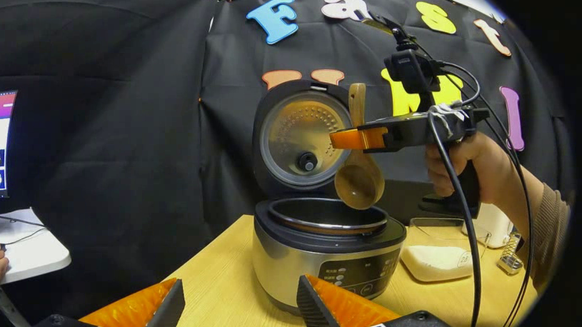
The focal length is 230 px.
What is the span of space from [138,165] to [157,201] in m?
0.166

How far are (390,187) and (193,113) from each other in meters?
0.773

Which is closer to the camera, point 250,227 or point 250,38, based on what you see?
point 250,227

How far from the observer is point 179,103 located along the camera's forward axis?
29.71 inches

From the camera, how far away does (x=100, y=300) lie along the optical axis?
45.1cm

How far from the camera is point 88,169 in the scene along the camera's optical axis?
1.633ft

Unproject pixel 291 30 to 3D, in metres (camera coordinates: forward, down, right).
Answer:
(0.801, -0.637, 0.035)

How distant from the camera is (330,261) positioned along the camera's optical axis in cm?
21.0

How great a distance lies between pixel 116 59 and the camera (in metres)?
0.540

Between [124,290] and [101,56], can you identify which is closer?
[101,56]

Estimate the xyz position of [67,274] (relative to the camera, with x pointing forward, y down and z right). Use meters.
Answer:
(0.379, 0.414, -0.734)

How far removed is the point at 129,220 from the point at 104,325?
0.739m

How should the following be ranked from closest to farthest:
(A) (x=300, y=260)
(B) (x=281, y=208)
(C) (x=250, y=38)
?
(A) (x=300, y=260) < (B) (x=281, y=208) < (C) (x=250, y=38)

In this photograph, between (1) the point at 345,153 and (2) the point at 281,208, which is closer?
(2) the point at 281,208

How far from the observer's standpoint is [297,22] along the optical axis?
2.609 feet

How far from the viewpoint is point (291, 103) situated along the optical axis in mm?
368

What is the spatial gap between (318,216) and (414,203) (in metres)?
0.475

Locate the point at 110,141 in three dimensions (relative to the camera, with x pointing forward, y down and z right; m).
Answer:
(0.559, -0.101, -0.575)

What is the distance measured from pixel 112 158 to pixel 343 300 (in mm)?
772

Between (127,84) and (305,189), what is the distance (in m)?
0.715

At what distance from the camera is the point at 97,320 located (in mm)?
47

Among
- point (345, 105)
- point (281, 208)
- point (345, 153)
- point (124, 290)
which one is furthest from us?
point (124, 290)

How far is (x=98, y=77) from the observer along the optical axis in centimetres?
50.1
